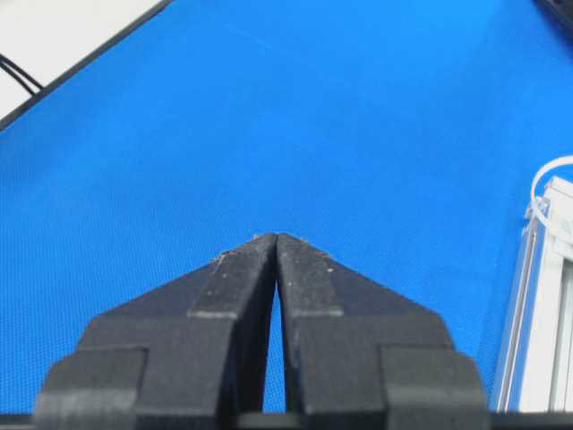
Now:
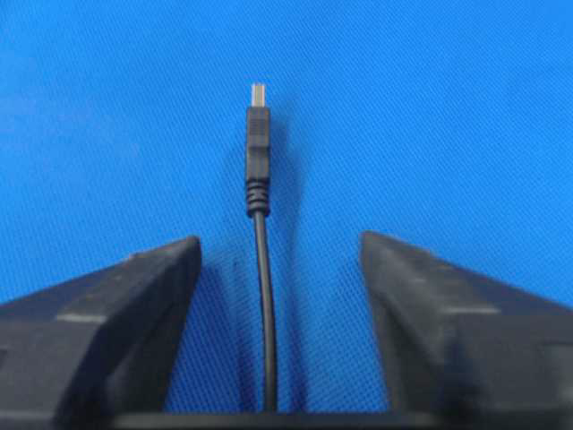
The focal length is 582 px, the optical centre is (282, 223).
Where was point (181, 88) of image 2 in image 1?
[206, 221]
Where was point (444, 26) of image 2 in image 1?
[399, 224]
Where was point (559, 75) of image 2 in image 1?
[468, 280]
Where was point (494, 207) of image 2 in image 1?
hidden
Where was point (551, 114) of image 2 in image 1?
[457, 306]
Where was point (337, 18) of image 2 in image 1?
[326, 199]
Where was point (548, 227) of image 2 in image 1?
hidden
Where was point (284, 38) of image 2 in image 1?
[286, 204]
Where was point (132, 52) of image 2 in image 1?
[177, 185]
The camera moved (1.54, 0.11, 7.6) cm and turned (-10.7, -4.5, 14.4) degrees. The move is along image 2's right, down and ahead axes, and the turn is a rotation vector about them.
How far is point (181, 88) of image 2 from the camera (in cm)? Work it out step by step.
In image 1: (206, 221)
Lens distortion: small
Without the rotation = (206, 221) rotated by (10.7, 4.5, -14.4) degrees = (239, 126)
Disparity in x = 239 − 181 = 58 px
Pixels from centre = 239 − 282 = -43 px
Depth = (focal length × move right − pixels from centre × move ahead) ÷ disparity = (582 × 1.54 − (-43) × 7.6) ÷ 58 = (896.28 − (-326.8)) ÷ 58 = 1223.08 ÷ 58 = 21.1 cm
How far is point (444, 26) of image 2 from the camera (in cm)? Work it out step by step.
In image 1: (399, 224)
Lens distortion: small
Without the rotation = (399, 224) rotated by (10.7, 4.5, -14.4) degrees = (433, 78)
Disparity in y = 78 − 26 = 52 px
Pixels from centre = 78 − 223 = -145 px
Depth = (focal length × move down − pixels from centre × move ahead) ÷ disparity = (582 × 0.11 − (-145) × 7.6) ÷ 52 = (64.02 − (-1102)) ÷ 52 = 1166.02 ÷ 52 = 22.4 cm
